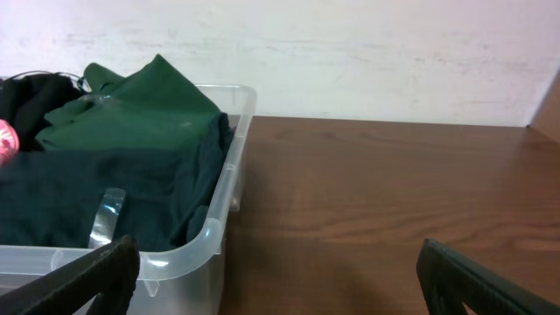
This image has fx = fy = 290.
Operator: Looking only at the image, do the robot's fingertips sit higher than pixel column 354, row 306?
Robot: Yep.
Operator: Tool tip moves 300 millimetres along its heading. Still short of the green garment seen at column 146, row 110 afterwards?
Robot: nope
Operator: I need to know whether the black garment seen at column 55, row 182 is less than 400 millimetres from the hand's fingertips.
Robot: yep
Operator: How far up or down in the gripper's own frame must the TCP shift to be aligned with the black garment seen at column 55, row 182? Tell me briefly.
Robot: Shift 29 millimetres down.
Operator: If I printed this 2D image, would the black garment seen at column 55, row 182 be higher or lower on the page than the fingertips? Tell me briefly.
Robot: The black garment seen at column 55, row 182 is higher in the 2D image.
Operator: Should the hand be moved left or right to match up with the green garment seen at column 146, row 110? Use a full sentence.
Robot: Compared with the jaws, the green garment seen at column 146, row 110 is off to the left.
